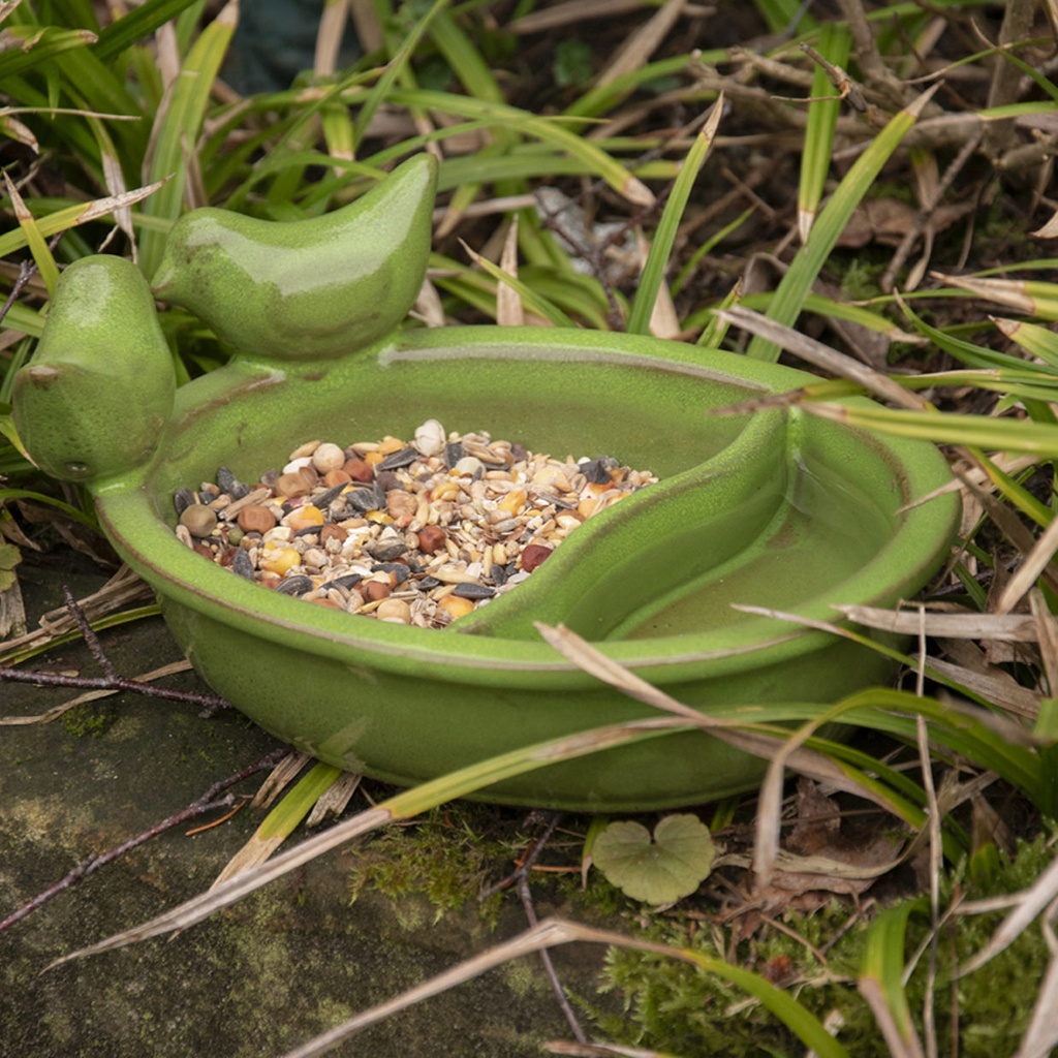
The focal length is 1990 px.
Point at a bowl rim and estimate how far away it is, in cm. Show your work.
Pixel: (531, 656)
Edges: (113, 541), (957, 517)
Size in pixels = √((957 − 113)² + (541 − 517)²) = 844 px
Real size ≈ 23.0 cm
Depth = focal length × real size ÷ size in pixels = 1990 × 23.0 ÷ 844 = 54.2 cm
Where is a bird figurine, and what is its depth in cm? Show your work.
Pixel: (305, 270)
Edges: (161, 300), (430, 238)
Size in pixels = √((430 − 161)² + (300 − 238)²) = 276 px
Real size ≈ 8.8 cm
Depth = focal length × real size ÷ size in pixels = 1990 × 8.8 ÷ 276 = 63.4 cm
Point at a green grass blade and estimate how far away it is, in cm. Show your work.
Pixel: (833, 226)
Edges: (752, 355), (930, 91)
Size in pixels = √((930 − 752)² + (355 − 91)²) = 318 px
Real size ≈ 11.3 cm
Depth = focal length × real size ÷ size in pixels = 1990 × 11.3 ÷ 318 = 70.7 cm
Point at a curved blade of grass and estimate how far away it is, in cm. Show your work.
Pixel: (384, 817)
Edges: (51, 965), (686, 721)
Size in pixels = √((686 − 51)² + (965 − 721)²) = 680 px
Real size ≈ 17.4 cm
Depth = focal length × real size ÷ size in pixels = 1990 × 17.4 ÷ 680 = 50.9 cm
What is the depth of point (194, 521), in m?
0.612
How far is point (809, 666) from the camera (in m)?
0.536
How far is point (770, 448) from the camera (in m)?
0.616
